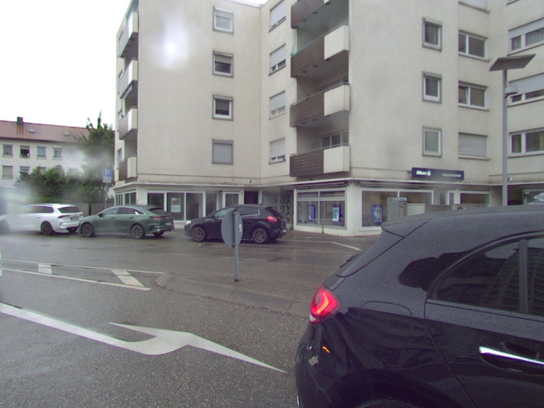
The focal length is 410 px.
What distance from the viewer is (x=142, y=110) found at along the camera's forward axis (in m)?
23.1

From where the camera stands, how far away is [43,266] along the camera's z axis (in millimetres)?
8634

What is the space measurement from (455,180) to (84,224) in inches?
745

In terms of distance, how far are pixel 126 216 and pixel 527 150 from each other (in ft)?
67.8

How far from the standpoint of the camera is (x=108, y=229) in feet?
57.3

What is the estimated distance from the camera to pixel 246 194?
28109 millimetres

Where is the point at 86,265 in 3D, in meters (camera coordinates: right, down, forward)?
(-4.27, 1.38, 9.06)

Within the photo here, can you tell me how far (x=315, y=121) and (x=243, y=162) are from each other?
6491 mm

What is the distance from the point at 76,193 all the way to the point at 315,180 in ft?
79.6

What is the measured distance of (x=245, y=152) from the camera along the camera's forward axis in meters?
26.4

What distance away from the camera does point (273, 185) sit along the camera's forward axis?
24.7 metres

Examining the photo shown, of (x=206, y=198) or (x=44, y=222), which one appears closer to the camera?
(x=44, y=222)

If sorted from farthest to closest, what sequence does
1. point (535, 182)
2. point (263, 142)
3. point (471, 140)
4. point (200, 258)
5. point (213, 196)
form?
point (213, 196) → point (263, 142) → point (471, 140) → point (535, 182) → point (200, 258)

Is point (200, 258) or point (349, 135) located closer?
point (200, 258)

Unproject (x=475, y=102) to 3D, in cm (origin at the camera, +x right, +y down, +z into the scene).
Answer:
(1197, -584, 2472)

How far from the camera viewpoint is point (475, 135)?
2347 cm

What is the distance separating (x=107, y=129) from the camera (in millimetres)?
37175

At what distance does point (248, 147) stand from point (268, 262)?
665 inches

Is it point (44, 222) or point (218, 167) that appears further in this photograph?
point (218, 167)

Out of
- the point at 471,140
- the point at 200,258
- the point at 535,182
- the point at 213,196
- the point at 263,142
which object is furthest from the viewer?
the point at 213,196

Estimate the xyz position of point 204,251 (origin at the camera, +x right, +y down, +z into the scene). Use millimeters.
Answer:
(-2174, 1459, 12846)

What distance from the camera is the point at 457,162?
22575mm

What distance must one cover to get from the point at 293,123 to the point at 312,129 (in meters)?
1.45
